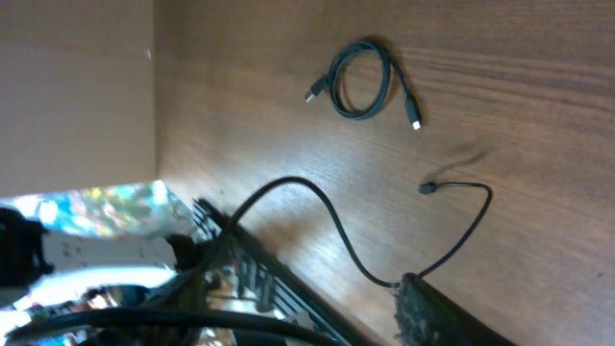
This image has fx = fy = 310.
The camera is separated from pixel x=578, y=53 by 221 millimeters.
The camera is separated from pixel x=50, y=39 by 759 millimeters.
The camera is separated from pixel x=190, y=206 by 823 millimeters.
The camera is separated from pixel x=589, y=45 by 216 millimeters.
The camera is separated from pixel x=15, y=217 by 323 millimeters.
